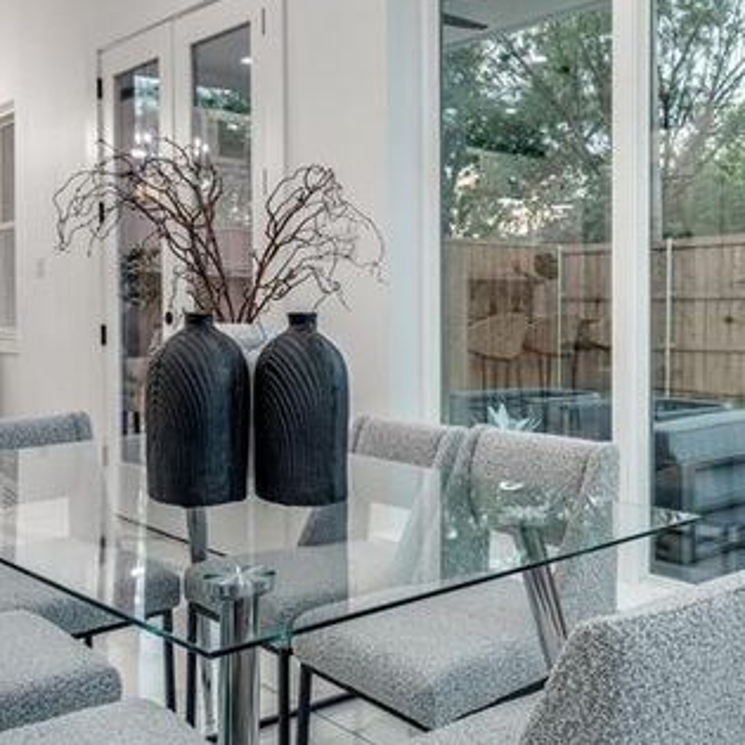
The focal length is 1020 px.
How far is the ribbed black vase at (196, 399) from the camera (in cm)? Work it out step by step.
Opposite edges: (196, 311), (196, 509)
Real span ≈ 36.5 cm
Span in the image = 509 − 311 = 198 px
Distance = focal length × real span ÷ span in the image = 1020 × 36.5 ÷ 198 = 188.0 cm
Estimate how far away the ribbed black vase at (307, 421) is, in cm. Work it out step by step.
Opposite edges: (301, 311), (301, 508)
Real span ≈ 37.1 cm
Span in the image = 508 − 311 = 197 px
Distance = focal length × real span ÷ span in the image = 1020 × 37.1 ÷ 197 = 192.1 cm
